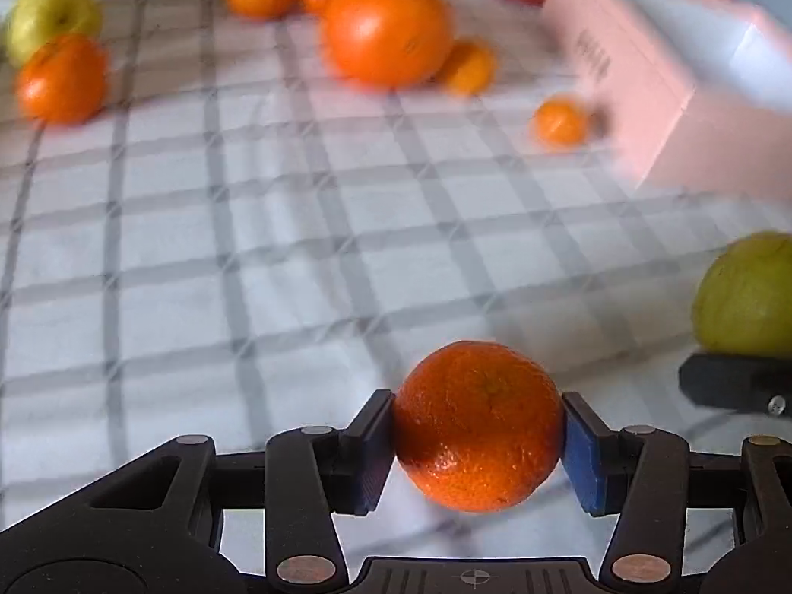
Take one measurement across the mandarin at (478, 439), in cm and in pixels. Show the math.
Physical size ≈ 4.1 cm
Endpoints: (478, 341), (478, 512)
Apparent size = 512 − 341 = 171 px
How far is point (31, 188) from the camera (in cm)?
19.6
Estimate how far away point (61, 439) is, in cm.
13.9
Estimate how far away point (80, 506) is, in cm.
6.4
